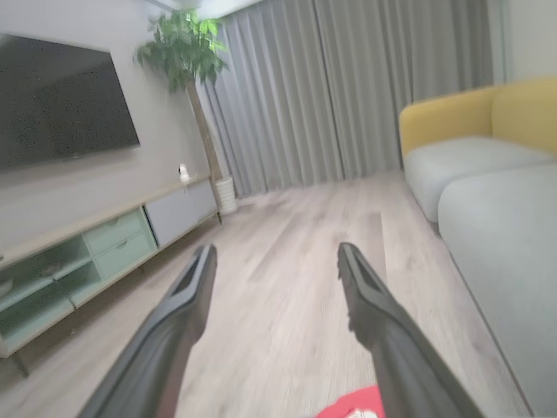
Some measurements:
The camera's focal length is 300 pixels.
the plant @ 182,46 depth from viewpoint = 2.695 m
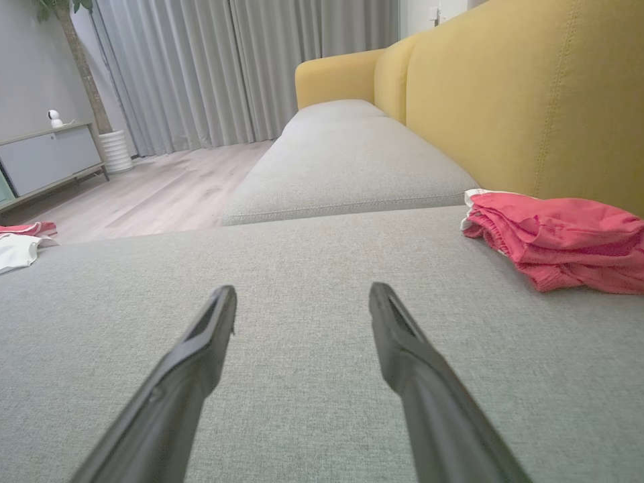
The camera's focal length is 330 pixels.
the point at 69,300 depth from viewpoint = 0.333 m
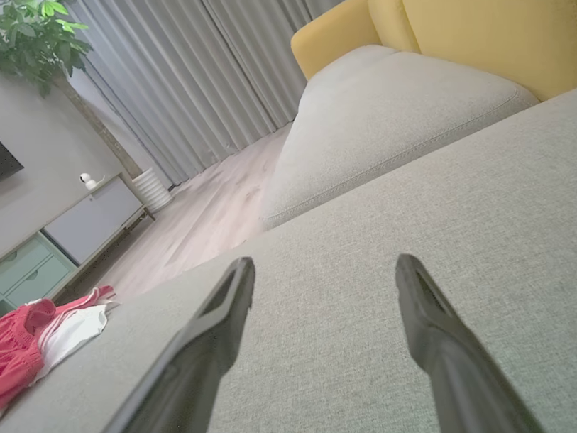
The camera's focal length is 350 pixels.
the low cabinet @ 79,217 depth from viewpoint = 2.519 m
